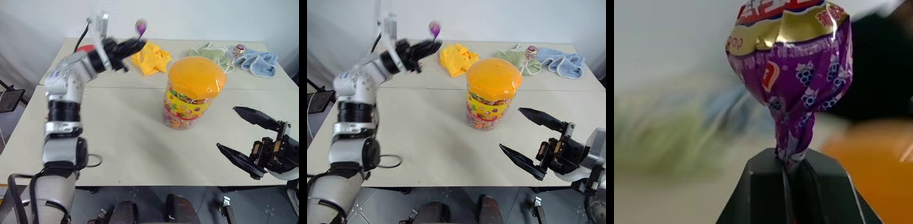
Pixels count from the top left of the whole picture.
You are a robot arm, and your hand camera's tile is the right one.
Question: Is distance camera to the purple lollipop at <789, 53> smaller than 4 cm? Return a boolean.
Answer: false

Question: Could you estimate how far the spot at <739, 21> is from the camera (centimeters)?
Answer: 9.3 cm

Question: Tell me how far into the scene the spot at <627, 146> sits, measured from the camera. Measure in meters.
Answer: 0.455 m

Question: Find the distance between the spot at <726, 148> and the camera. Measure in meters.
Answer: 0.497 m

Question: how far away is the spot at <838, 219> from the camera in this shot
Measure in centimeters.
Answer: 6.7 cm

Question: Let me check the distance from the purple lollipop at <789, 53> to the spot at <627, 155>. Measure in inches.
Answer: 15.6 in

